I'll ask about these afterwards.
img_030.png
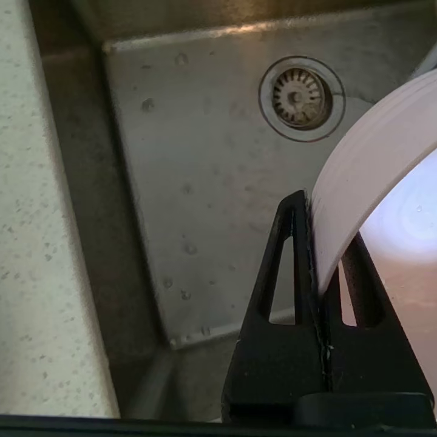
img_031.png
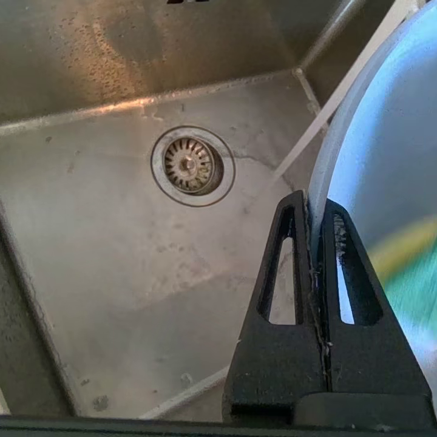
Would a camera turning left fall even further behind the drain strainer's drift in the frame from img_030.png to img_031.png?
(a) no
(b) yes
a
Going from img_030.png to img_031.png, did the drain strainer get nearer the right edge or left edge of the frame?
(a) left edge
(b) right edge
a
